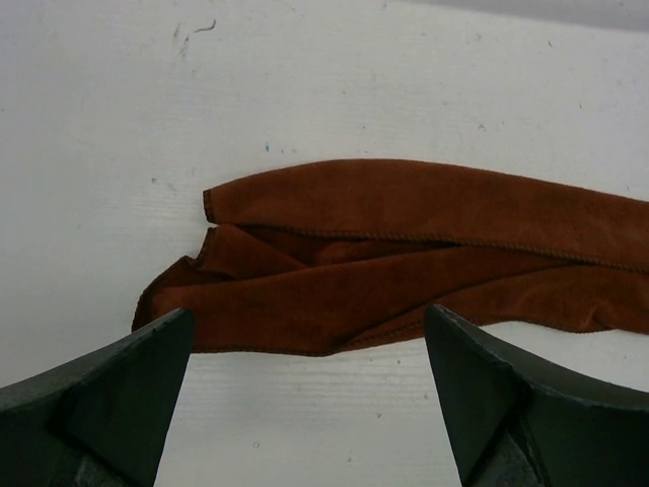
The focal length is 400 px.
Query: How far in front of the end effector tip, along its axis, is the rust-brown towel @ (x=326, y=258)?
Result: 91 millimetres
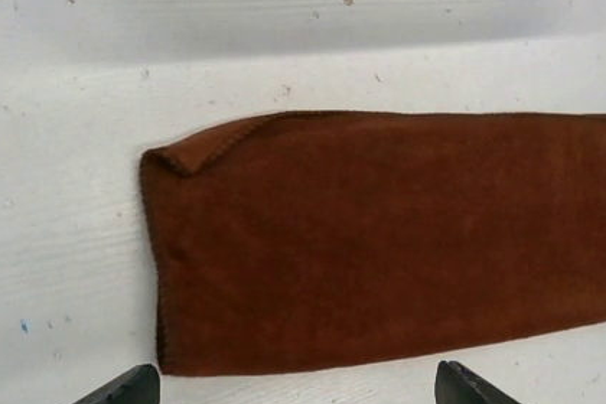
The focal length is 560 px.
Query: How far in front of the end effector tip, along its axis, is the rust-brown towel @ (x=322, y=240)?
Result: 139 millimetres
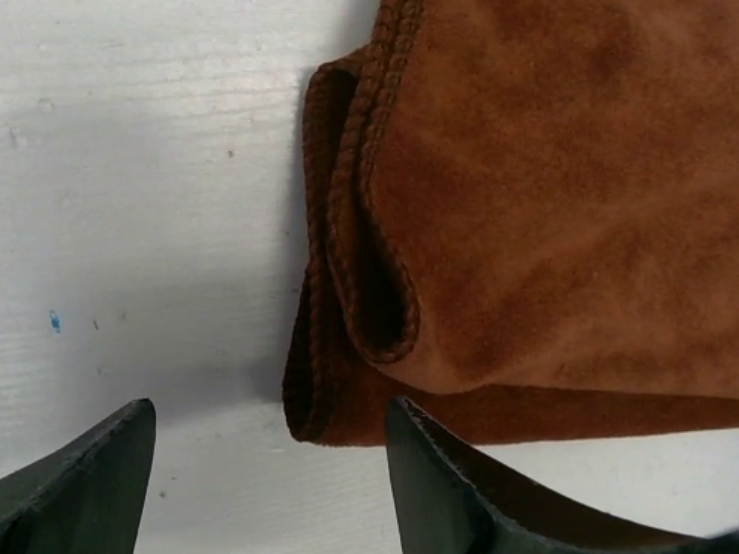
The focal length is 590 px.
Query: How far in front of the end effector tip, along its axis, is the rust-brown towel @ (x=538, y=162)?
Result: 66 millimetres
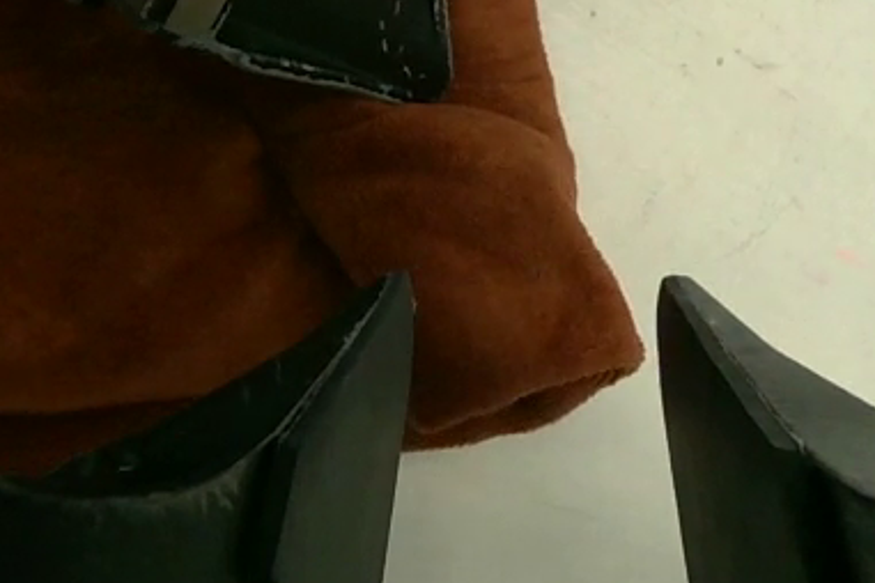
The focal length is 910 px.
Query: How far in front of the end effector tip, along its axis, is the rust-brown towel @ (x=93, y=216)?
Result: 43 millimetres
